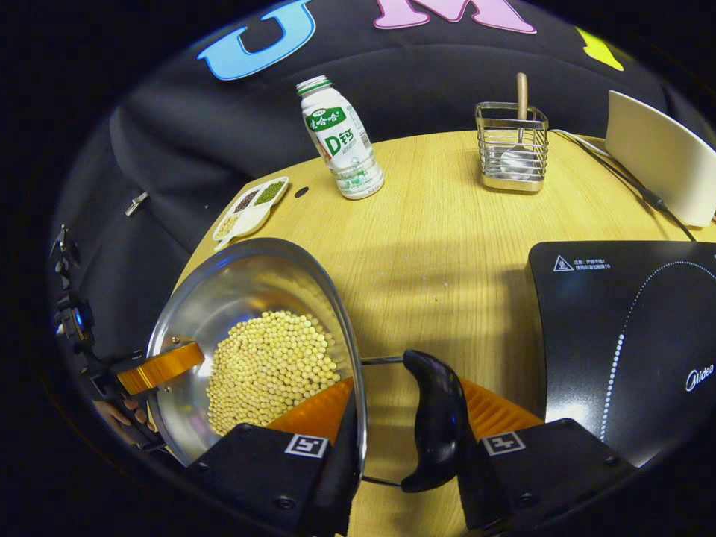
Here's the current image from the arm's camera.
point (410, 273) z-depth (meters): 0.21
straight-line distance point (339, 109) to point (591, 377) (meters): 0.35
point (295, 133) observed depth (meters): 0.54
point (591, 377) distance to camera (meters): 0.07
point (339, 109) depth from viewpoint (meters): 0.22
